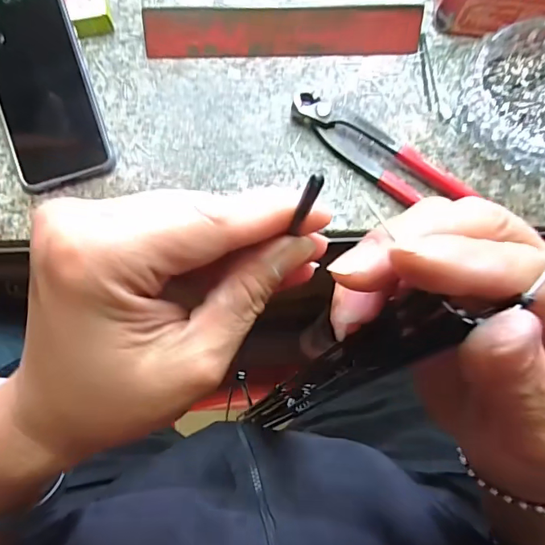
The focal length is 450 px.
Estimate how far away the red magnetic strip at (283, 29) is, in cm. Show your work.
Endpoints: (144, 34), (420, 30)
True size ≈ 23.1 cm
Size in the image = √((420 − 144)² + (34 − 30)²) = 276 px
Distance from the camera = focal length × true size / size in the image = 450 × 23.1 / 276 = 37.7 cm
